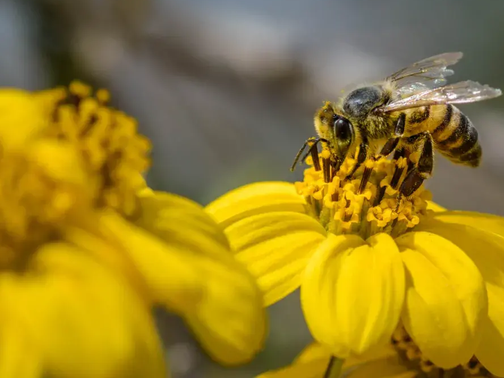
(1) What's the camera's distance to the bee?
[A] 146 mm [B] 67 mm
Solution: [B] 67 mm
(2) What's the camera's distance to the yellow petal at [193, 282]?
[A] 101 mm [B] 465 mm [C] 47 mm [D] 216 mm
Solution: [C] 47 mm
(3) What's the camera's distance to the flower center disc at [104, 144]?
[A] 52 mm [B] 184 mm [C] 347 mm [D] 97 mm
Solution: [A] 52 mm
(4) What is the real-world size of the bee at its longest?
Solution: 15 mm
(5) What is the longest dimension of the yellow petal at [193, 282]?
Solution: 11 mm
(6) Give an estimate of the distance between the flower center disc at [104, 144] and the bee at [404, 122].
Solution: 25 mm
